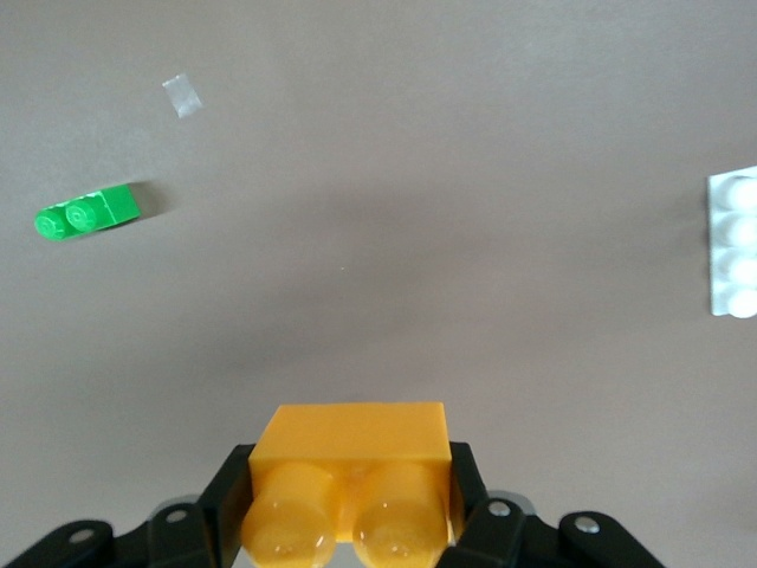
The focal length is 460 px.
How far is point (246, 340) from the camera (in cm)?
46.8
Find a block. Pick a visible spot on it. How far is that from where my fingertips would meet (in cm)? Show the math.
Where the fingertips would meet: at (353, 462), depth ≈ 16.4 cm
Block: at (356, 473), depth ≈ 13.5 cm
Ahead = object depth - fingertip depth = 13.5 - 16.4 = -2.9 cm
Right of the fingertips ≈ 0.3 cm
Down from the fingertips ≈ -0.8 cm
Straight-line distance = √(ahead² + right² + down²) = √((-2.9)² + 0.3² + (-0.8)²) = 3.0 cm
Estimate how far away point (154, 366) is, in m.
0.490
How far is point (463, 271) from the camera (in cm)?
42.0
